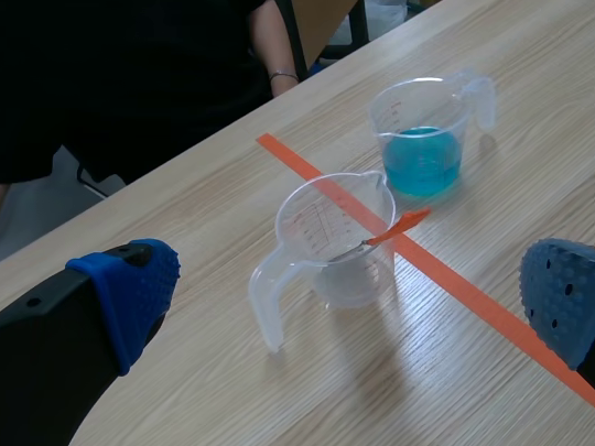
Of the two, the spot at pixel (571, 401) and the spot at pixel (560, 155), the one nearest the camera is the spot at pixel (571, 401).
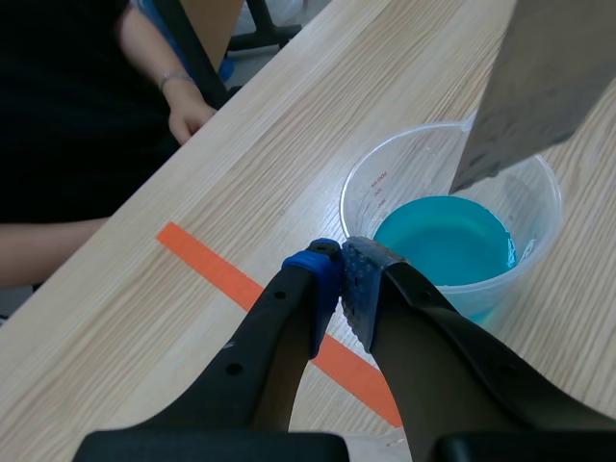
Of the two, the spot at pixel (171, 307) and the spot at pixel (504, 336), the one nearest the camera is the spot at pixel (504, 336).
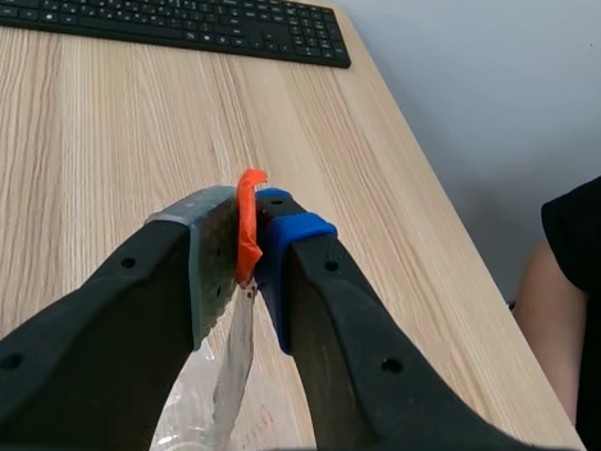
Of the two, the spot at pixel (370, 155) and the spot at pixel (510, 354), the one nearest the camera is the spot at pixel (510, 354).
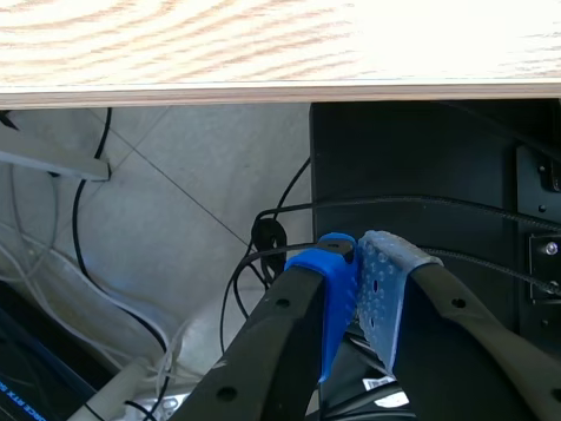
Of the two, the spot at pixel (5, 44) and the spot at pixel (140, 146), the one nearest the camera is the spot at pixel (5, 44).
